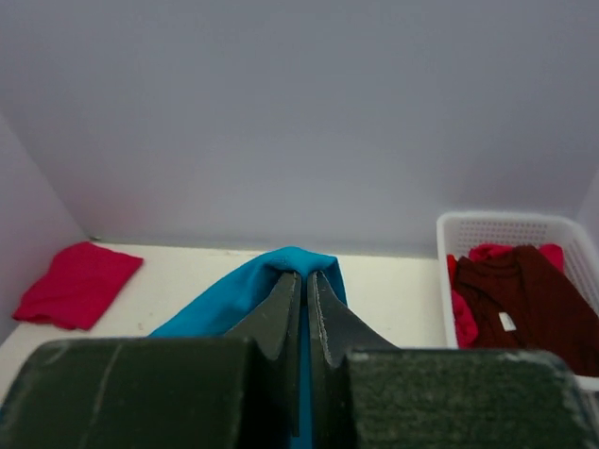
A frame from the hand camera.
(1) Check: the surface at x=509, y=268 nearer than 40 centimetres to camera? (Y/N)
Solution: N.
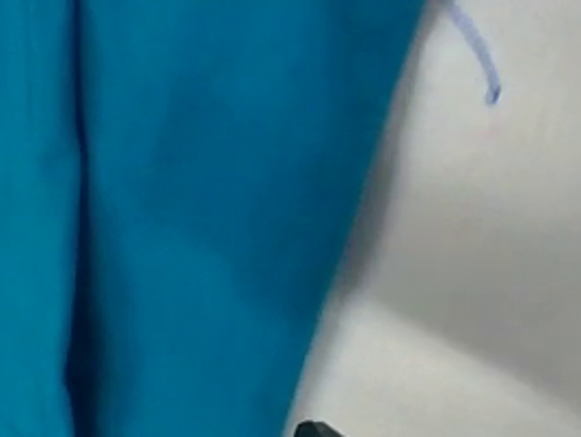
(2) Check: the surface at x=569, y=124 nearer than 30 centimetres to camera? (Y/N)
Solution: Y.
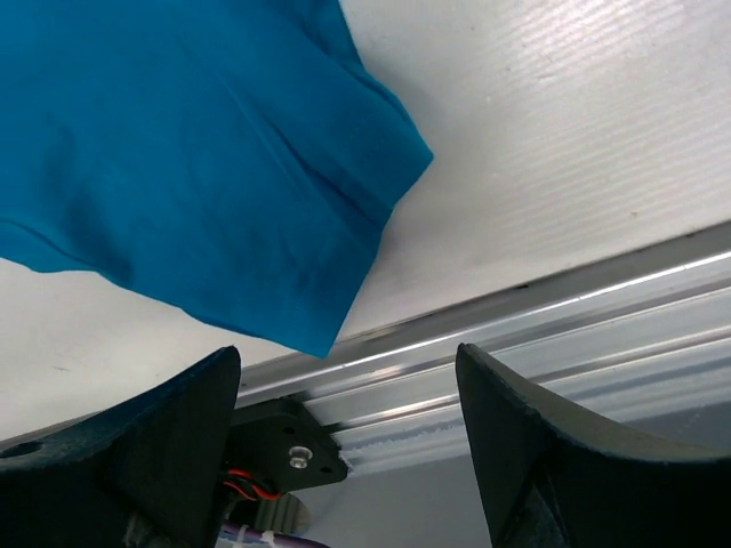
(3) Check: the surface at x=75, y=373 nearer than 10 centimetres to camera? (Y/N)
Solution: N.
